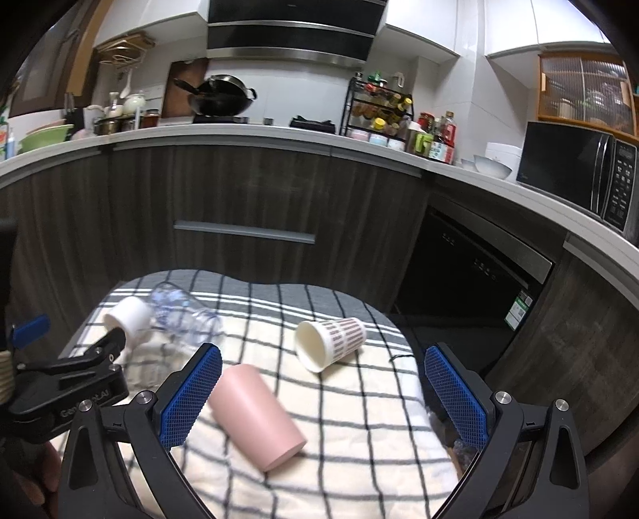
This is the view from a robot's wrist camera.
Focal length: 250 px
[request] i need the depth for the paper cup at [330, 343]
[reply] About 0.313 meters
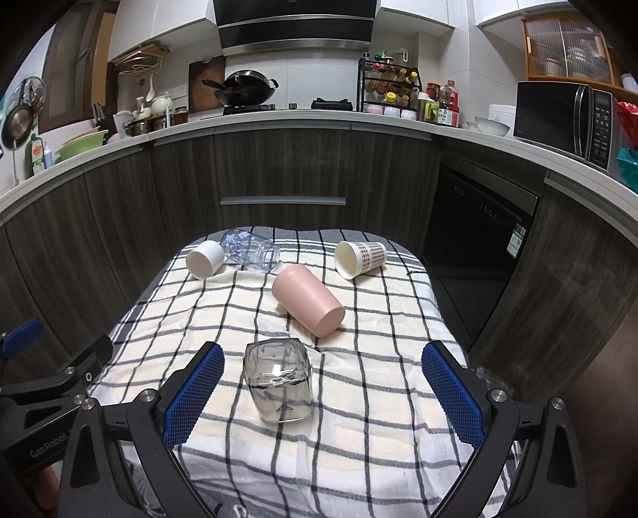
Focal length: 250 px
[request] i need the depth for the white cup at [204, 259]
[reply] About 0.435 meters
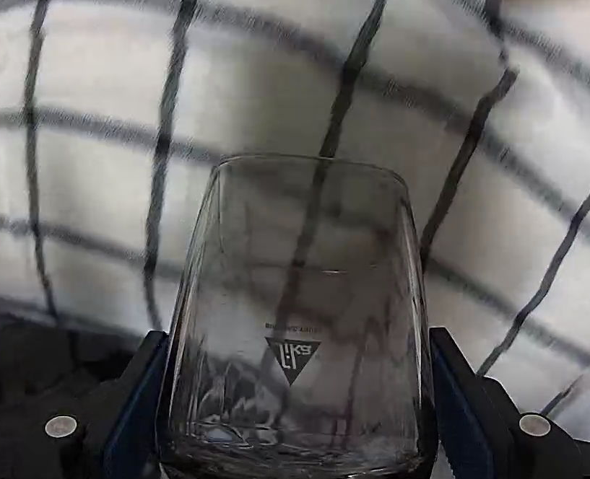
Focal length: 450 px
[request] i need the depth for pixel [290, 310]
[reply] About 0.108 meters
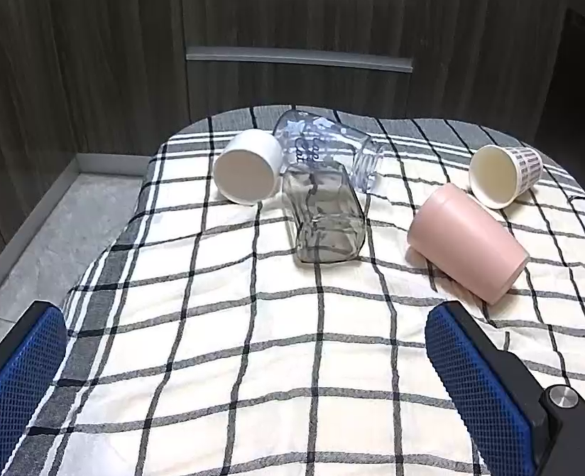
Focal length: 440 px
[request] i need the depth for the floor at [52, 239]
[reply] About 1.078 meters
